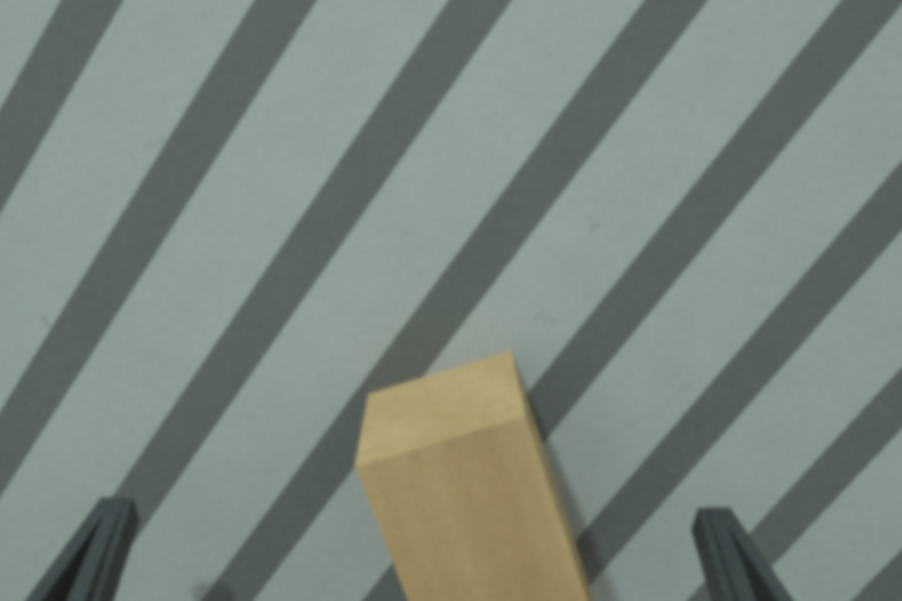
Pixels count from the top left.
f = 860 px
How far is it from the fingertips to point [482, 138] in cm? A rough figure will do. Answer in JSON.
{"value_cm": 6}
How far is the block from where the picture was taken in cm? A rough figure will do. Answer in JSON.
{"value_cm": 11}
